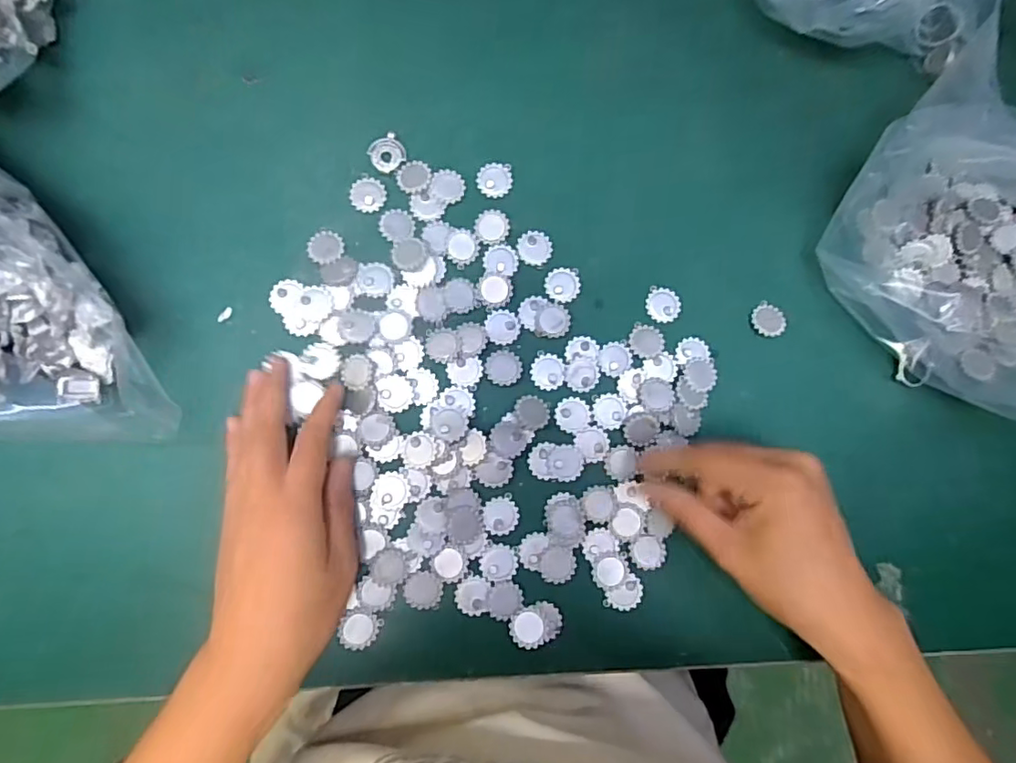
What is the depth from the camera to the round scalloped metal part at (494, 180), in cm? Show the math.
Edge pixels: (476, 180), (513, 180)
Real size across the line of sight ≈ 2.2 cm
Size in the image = 513 - 476 = 37 px
Focal length ≈ 590 px
Distance from the camera = focal length × real size / size in the image = 590 × 2.2 / 37 = 35.1 cm
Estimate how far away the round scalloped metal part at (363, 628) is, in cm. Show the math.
Edge pixels: (338, 627), (382, 627)
Real size across the line of sight ≈ 2.4 cm
Size in the image = 382 - 338 = 44 px
Distance from the camera = focal length × real size / size in the image = 590 × 2.4 / 44 = 32.2 cm
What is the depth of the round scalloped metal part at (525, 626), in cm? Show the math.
Edge pixels: (527, 608), (527, 649)
Real size across the line of sight ≈ 2.3 cm
Size in the image = 649 - 608 = 41 px
Distance from the camera = focal length × real size / size in the image = 590 × 2.3 / 41 = 33.1 cm
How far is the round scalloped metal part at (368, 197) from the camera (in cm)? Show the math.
Edge pixels: (349, 195), (386, 195)
Real size across the line of sight ≈ 2.2 cm
Size in the image = 386 - 349 = 37 px
Distance from the camera = focal length × real size / size in the image = 590 × 2.2 / 37 = 35.1 cm
